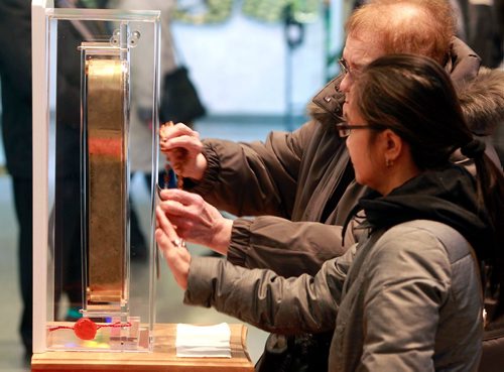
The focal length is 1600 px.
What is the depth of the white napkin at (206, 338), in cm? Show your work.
Opposite edges: (175, 340), (230, 340)
True size: about 9.0 cm
Size in pixels = 230 - 175 = 55 px
Distance = focal length * true size / size in pixels = 1600 * 9.0 / 55 = 261.8 cm
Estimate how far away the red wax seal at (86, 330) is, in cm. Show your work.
Opposite edges: (72, 329), (97, 329)
True size: about 4.1 cm
Size in pixels = 97 - 72 = 25 px
Distance = focal length * true size / size in pixels = 1600 * 4.1 / 25 = 262.4 cm
